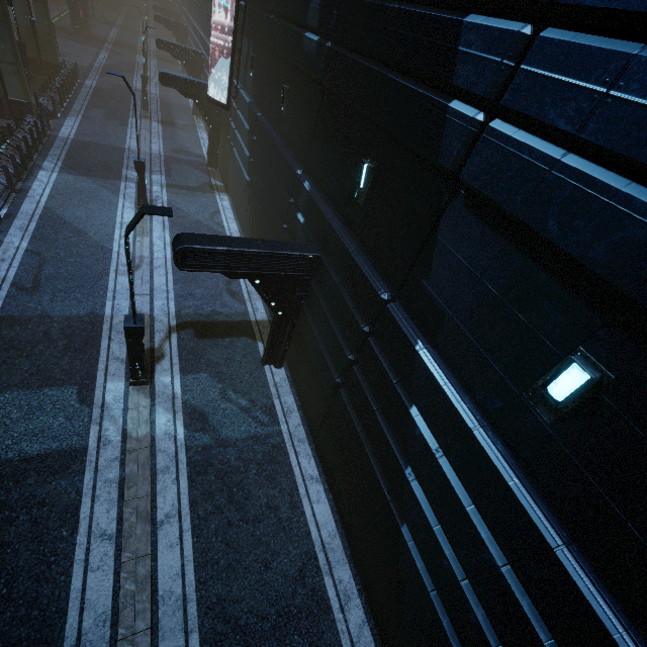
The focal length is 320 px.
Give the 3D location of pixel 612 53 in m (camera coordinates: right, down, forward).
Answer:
(2.75, -2.57, 3.08)

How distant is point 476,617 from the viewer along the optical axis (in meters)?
4.66

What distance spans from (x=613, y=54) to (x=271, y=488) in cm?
1002

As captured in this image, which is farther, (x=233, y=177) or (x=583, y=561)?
(x=233, y=177)

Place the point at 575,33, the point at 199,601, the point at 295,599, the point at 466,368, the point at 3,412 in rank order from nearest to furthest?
the point at 575,33
the point at 466,368
the point at 199,601
the point at 295,599
the point at 3,412

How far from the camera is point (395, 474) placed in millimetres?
6203

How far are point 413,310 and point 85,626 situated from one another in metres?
8.55

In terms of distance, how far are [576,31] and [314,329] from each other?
7378 mm

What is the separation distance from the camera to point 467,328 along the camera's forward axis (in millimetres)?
4891

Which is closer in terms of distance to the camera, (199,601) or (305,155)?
(199,601)

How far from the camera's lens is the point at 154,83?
3441 cm

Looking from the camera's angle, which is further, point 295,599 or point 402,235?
point 295,599

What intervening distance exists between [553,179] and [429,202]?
6.95 feet

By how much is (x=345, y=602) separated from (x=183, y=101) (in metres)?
41.1

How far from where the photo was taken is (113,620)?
6.28 m

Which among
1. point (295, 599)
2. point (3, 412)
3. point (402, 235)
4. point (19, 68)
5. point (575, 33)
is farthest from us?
point (19, 68)

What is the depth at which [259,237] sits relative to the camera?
48.8ft

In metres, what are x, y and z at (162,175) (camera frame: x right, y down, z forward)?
(-9.97, -9.16, 20.00)

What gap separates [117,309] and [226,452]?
6.69 meters

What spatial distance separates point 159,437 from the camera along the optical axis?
8938 millimetres

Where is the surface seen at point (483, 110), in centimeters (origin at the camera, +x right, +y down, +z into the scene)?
(224, -298, 453)

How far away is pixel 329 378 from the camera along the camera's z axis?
858 cm

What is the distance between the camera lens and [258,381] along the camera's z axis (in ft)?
36.7
